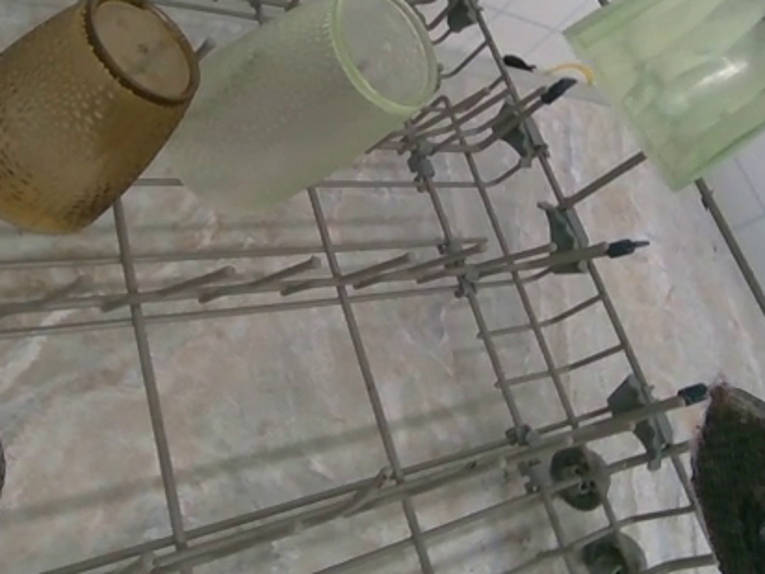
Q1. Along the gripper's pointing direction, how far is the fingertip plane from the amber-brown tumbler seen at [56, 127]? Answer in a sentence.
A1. Along where the gripper points, the separation between its tips and the amber-brown tumbler seen at [56, 127] is 162 mm.

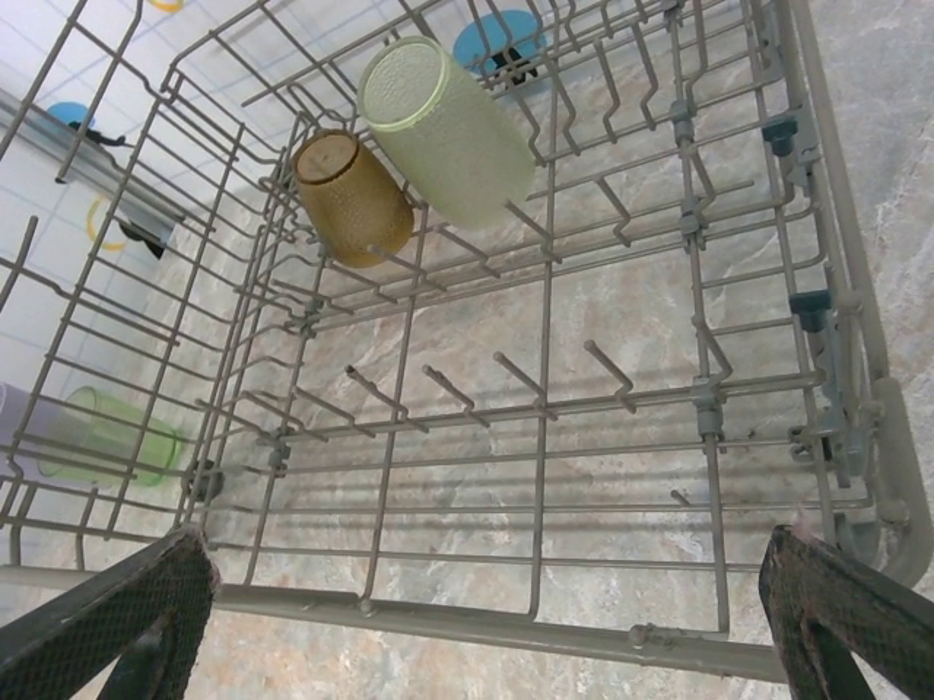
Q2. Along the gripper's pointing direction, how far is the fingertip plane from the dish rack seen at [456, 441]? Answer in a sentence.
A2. Along where the gripper points, the separation between its tips and the dish rack seen at [456, 441] is 252 mm.

